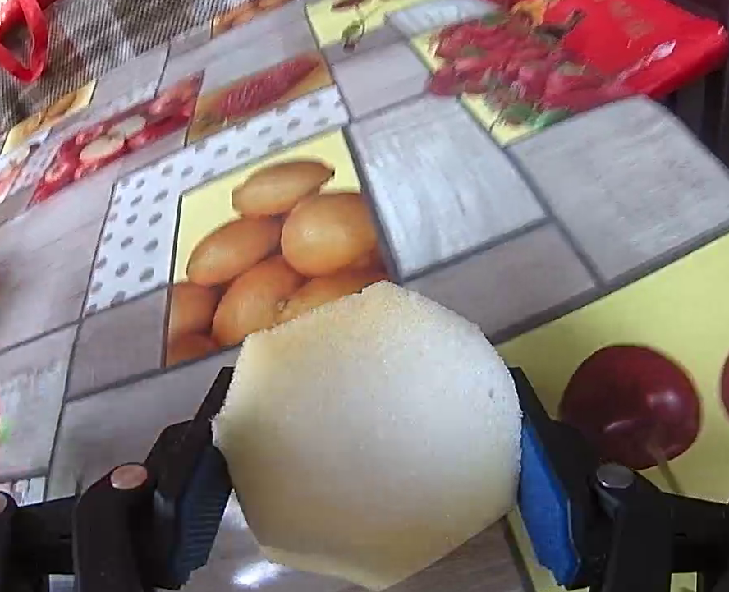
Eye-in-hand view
Prompt: Tell me the distance from the camera to the pale yellow foam sponge seen at (x=369, y=430). Give it in inches. Round it.
Response: Looks like 4 inches.

Prompt: Tell me the distance from the camera to the printed cherries seen at (x=696, y=406). Give it in inches. Round it.
Response: Looks like 4 inches.

Prompt: Tell me the distance from the camera to point (x=149, y=185). Give it in inches. Round it.
Response: Looks like 11 inches.

Prompt: Tell me the distance from the camera to point (x=276, y=585). Give it in inches. Round it.
Response: Looks like 5 inches.

Prompt: Tell me the distance from the camera to point (x=700, y=356). Give it in inches. Round it.
Response: Looks like 5 inches.

Prompt: Tell me the distance from the camera to point (x=2, y=349). Give it in inches. Round it.
Response: Looks like 9 inches.

